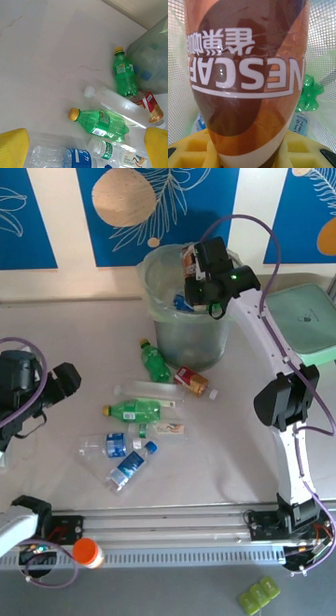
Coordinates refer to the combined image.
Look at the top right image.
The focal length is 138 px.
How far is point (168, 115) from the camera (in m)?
0.183
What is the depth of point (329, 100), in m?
0.191
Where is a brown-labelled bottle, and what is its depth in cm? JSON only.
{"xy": [246, 70], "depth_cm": 5.1}
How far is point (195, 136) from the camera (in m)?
0.073
